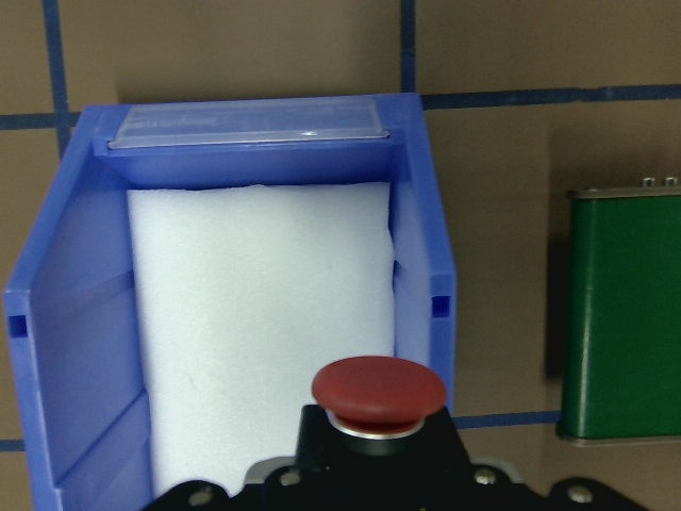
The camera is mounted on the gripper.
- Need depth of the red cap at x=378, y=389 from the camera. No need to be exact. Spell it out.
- Fifteen centimetres
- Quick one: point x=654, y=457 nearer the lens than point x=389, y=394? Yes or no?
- No
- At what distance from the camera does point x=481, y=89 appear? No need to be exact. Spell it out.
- Thirty-four centimetres
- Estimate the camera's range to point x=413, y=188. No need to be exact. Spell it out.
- Twenty-five centimetres
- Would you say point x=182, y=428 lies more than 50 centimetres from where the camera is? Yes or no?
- No
